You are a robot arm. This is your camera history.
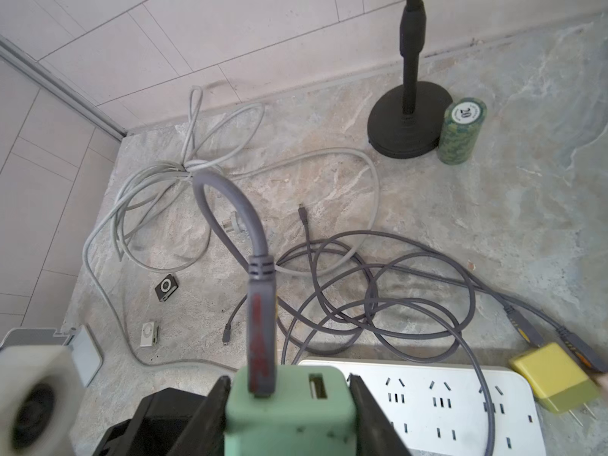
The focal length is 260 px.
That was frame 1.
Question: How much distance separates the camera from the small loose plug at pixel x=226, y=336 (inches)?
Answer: 14.9 in

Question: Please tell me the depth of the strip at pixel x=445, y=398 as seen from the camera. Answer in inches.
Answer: 10.2 in

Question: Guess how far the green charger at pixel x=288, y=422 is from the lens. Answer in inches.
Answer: 2.7 in

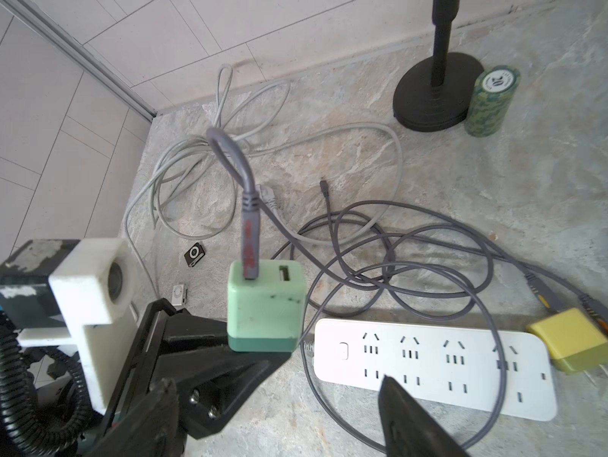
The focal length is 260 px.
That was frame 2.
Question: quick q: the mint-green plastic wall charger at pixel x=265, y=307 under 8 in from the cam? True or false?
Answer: true

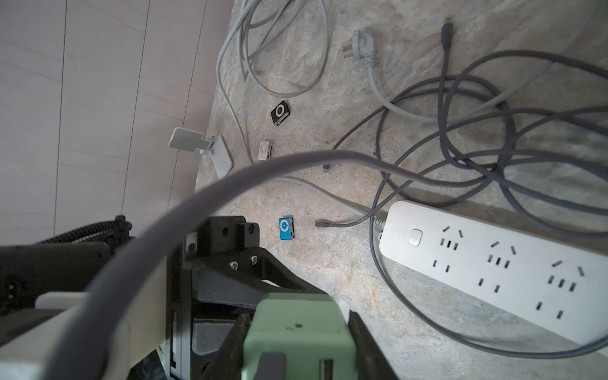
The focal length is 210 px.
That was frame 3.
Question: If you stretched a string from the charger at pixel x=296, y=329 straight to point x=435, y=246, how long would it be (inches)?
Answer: 9.3 in

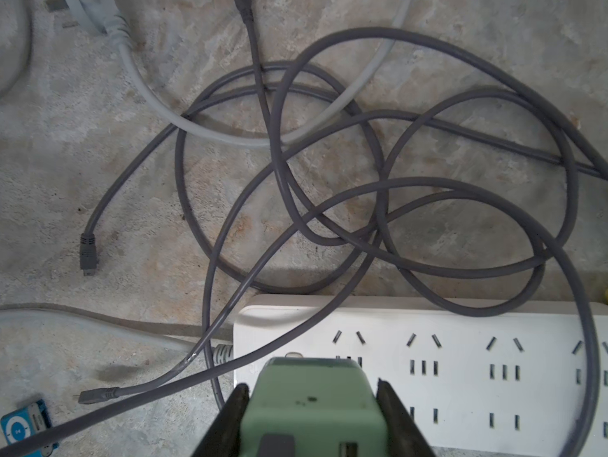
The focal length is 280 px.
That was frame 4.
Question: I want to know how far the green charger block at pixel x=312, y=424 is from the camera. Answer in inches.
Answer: 2.9 in

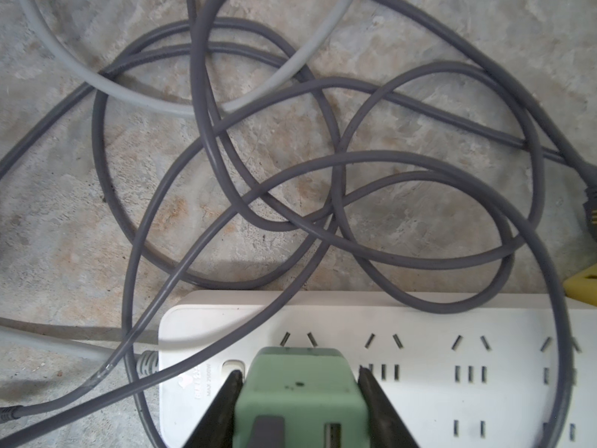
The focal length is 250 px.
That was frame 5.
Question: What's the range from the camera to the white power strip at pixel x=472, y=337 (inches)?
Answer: 4.8 in

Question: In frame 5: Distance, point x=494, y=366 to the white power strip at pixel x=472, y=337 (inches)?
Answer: 0.7 in

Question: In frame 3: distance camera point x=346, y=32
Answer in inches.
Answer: 14.3 in

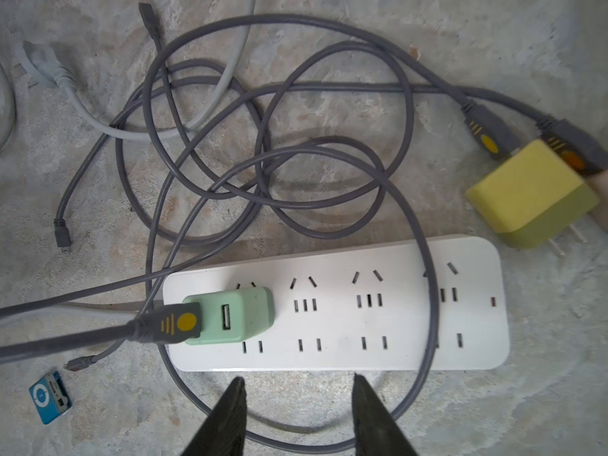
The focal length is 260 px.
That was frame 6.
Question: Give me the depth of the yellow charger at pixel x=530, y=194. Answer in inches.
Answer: 5.9 in

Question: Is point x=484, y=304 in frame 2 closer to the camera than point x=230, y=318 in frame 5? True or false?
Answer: false

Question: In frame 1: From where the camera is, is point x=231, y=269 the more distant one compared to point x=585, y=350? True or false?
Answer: true

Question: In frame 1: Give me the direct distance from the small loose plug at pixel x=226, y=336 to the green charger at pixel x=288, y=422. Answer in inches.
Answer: 13.6 in

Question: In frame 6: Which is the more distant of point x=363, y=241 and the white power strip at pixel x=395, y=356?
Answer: point x=363, y=241

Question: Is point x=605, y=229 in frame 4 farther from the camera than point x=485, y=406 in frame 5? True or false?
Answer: true

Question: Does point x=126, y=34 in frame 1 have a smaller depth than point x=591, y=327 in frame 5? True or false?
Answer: false

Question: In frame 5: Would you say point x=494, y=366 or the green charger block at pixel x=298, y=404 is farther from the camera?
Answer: point x=494, y=366

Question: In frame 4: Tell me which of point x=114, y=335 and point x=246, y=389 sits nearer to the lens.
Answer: point x=246, y=389

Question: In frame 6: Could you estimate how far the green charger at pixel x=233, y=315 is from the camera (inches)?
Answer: 5.2 in

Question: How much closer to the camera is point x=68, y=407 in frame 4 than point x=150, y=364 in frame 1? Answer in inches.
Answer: 7.8 in

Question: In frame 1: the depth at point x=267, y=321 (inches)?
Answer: 2.9 in

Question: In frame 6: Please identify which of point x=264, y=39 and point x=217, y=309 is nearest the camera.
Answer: point x=217, y=309

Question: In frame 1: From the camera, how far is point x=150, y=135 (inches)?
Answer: 25.1 in

